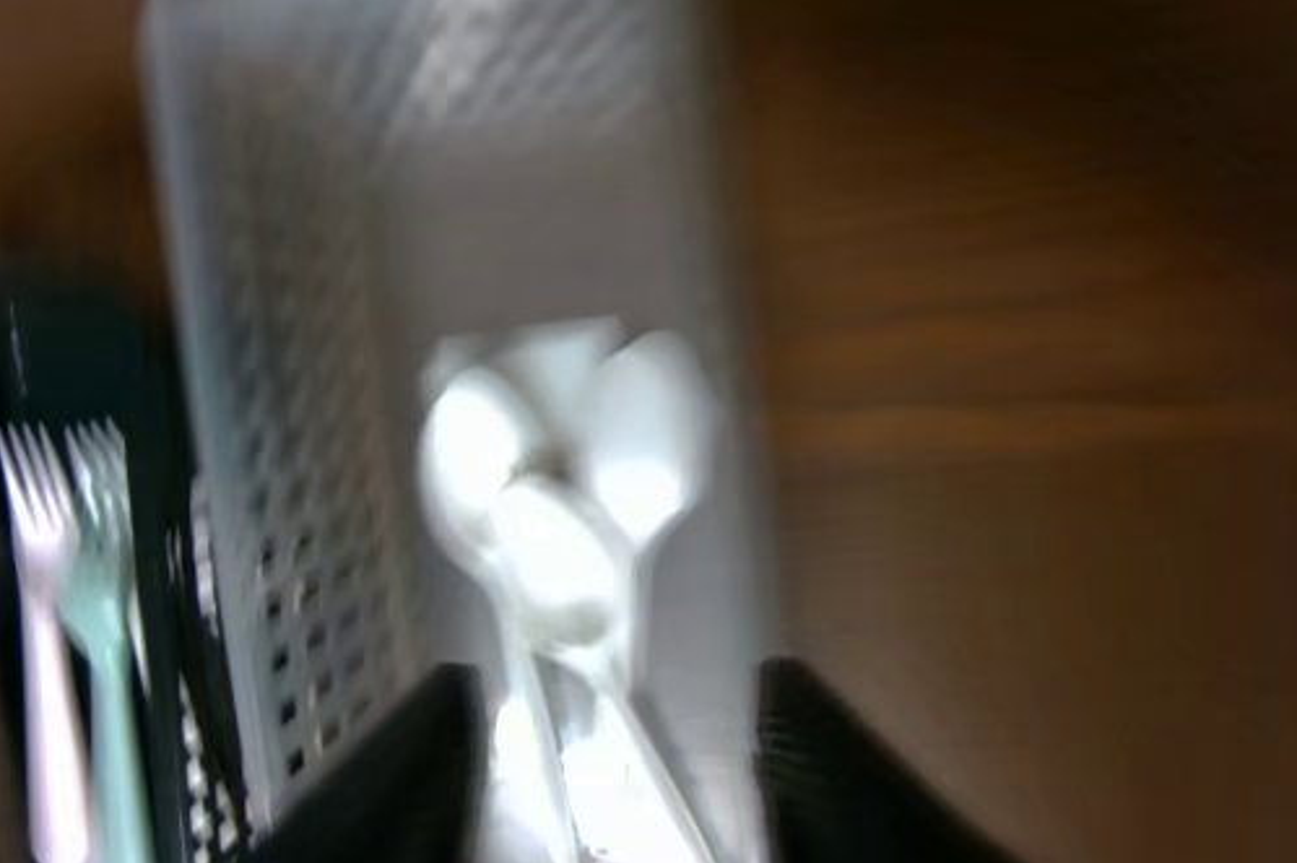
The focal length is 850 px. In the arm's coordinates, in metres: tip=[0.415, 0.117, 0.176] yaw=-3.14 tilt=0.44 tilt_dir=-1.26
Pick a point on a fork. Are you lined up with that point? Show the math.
Fork: pixel (37, 495)
Where the gripper would land: (686, 515)
Offset right in the picture ≈ -0.239 m
Offset up in the picture ≈ 0.000 m
Picture right, in the arm's axes = (cos(yaw), sin(yaw)) = (cos(-3.14), sin(-3.14)) = (-1.000, -0.002)
Picture up, in the arm's axes = (-sin(yaw), cos(yaw)) = (0.002, -1.000)
Move = offset right × picture right + offset up × picture up = -0.239 × (-1.000, -0.002) + 0.000 × (0.002, -1.000) = (0.239, 0.000) m
Target = tip + move = (0.415, 0.117) + (0.239, 0.000) = (0.654, 0.117) m
Distance to move = √(0.239² + 0.000²) = 0.239 m
Lined up (within 0.02 m)? 0.239 ≥ 0.02, so no
